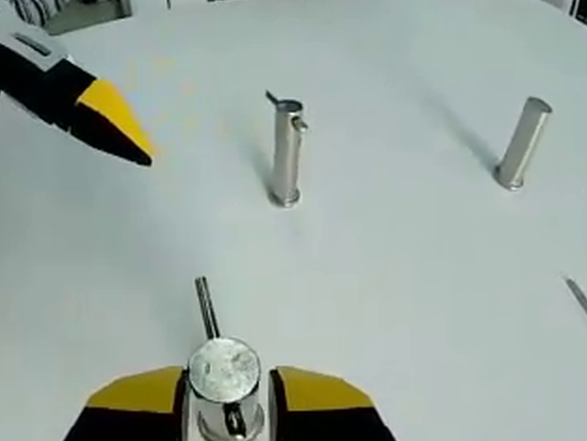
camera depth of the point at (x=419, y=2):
22.2 inches
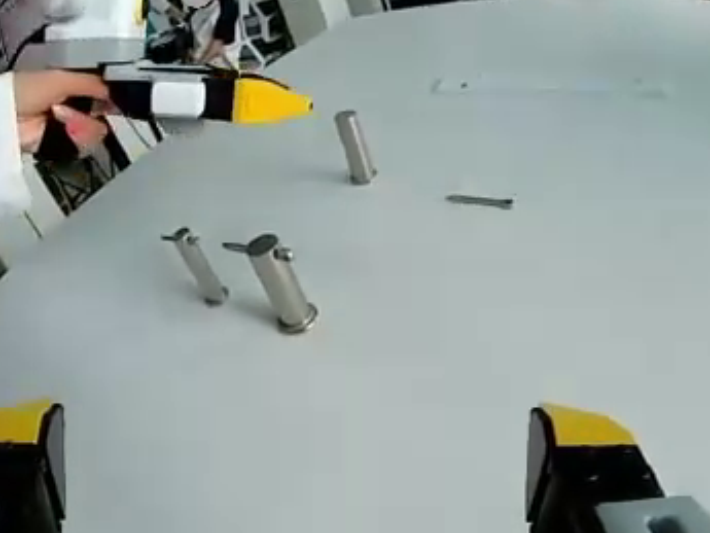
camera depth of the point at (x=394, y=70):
24.1 inches
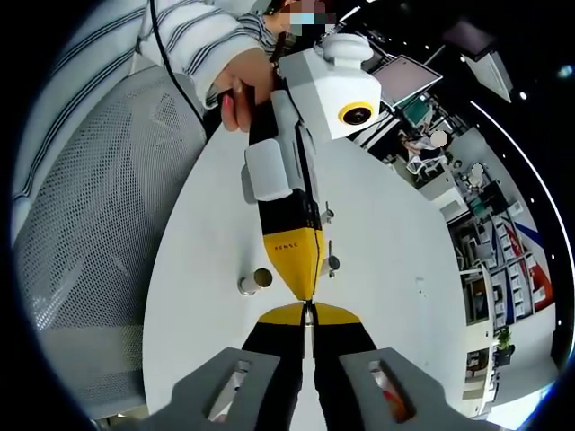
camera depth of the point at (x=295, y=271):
4.0 inches
